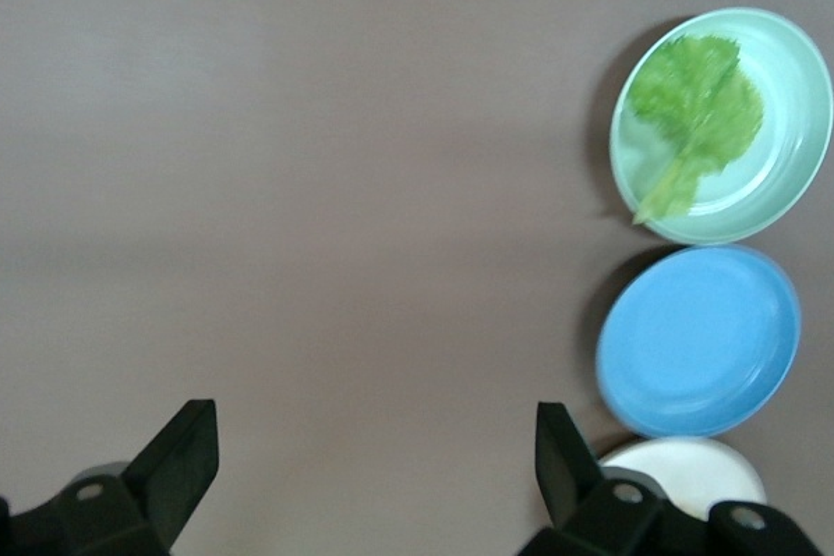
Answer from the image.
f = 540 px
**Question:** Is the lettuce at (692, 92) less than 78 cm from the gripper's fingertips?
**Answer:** yes

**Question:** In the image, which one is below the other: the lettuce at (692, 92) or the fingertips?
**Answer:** the fingertips

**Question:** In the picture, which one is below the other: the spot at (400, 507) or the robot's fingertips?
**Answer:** the spot at (400, 507)

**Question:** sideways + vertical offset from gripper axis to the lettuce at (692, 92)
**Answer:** 24.6 cm right / 15.0 cm up

